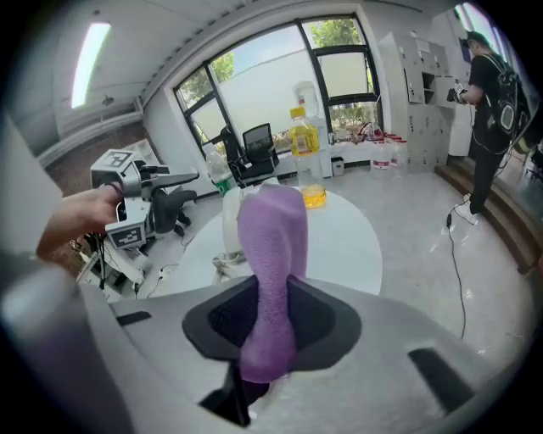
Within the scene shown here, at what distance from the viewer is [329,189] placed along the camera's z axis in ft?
5.289

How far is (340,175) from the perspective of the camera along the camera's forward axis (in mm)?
1770

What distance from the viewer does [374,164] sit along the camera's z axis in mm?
1348

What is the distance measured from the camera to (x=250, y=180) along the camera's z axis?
2436mm

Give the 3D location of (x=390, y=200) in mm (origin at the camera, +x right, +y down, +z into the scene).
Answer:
(1297, -142, 1097)

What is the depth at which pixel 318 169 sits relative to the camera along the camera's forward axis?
0.293 metres

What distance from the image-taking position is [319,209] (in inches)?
12.99

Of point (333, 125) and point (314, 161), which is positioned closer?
point (314, 161)

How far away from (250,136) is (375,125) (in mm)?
1976

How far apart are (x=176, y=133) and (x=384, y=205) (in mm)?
3838

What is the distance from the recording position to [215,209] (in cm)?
227.5

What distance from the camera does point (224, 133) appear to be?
6.048 feet

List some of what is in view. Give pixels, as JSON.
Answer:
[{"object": "person", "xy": [493, 102]}]

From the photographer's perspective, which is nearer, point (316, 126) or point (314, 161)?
point (314, 161)

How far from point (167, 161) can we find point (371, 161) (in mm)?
4261

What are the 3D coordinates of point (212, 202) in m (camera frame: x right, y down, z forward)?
(-1.307, -0.248, 2.648)

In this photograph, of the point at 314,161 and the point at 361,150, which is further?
the point at 361,150

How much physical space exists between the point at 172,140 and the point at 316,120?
9.905ft
